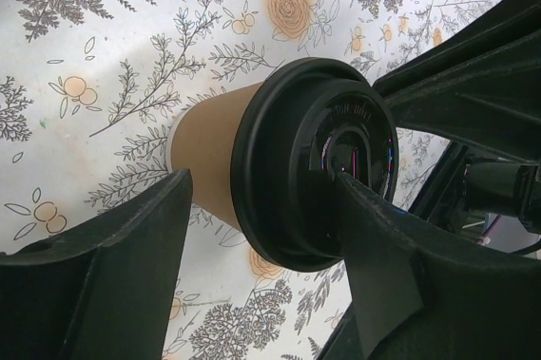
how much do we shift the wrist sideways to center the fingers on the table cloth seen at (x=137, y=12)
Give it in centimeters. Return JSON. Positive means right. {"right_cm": -6.7}
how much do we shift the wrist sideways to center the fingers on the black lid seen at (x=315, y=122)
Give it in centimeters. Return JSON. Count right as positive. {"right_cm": 2.0}
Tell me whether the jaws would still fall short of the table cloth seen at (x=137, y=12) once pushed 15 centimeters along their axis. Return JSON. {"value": false}
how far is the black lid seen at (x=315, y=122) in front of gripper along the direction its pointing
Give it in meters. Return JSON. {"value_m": 0.008}
